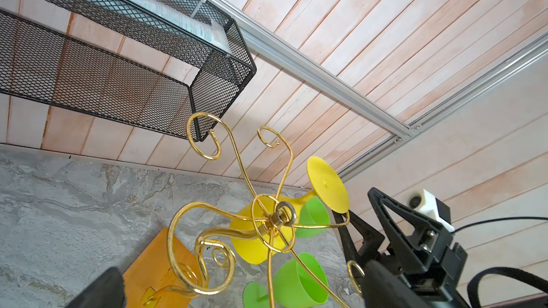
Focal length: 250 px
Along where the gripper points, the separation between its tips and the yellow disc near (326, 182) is 7 inches.
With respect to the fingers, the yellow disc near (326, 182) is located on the right.
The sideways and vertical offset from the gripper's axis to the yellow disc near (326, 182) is 4 inches right and 4 inches down.
